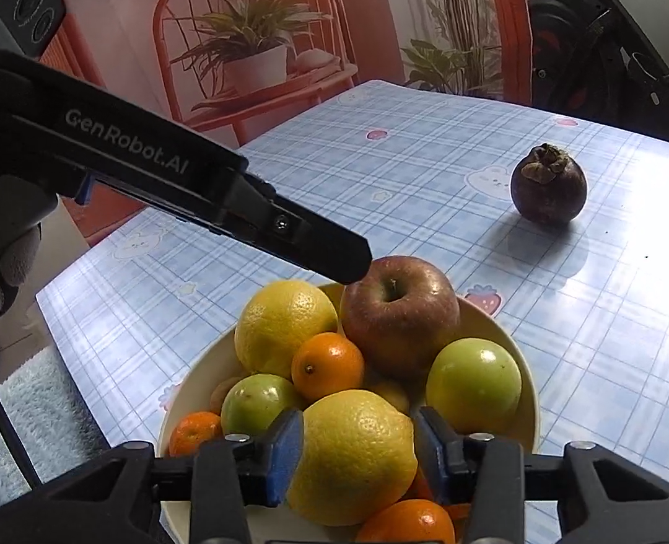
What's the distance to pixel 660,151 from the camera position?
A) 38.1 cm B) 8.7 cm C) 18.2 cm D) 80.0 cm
A
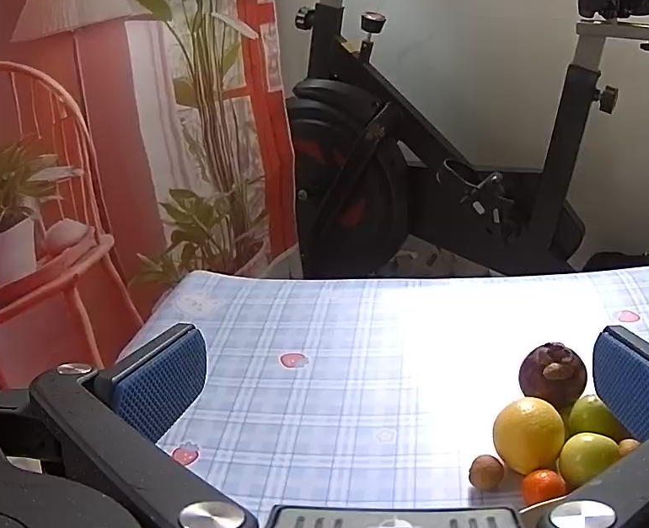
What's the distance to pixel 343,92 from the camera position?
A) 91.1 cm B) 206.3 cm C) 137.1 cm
C
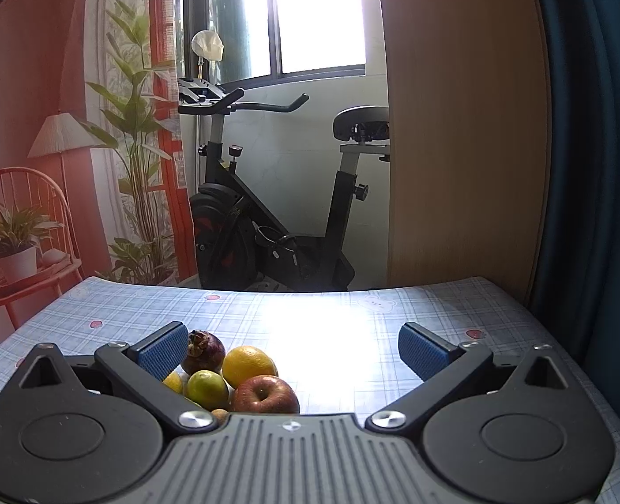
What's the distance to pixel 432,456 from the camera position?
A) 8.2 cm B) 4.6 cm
B
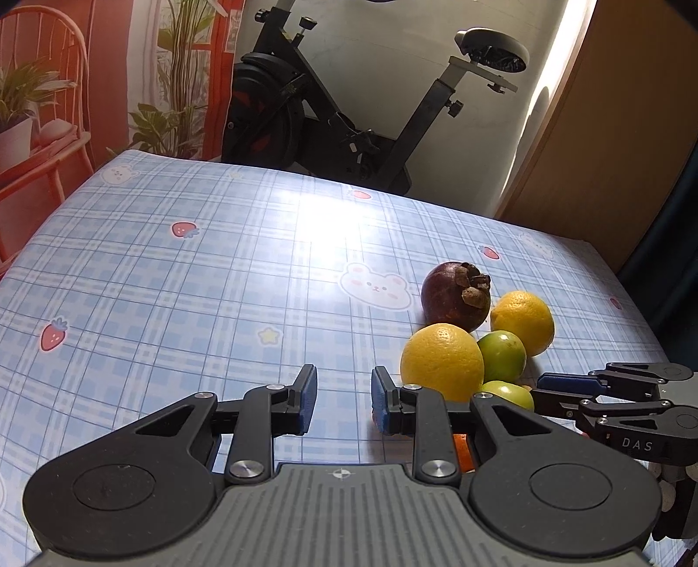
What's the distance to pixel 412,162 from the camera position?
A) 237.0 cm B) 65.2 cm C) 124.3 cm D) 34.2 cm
C
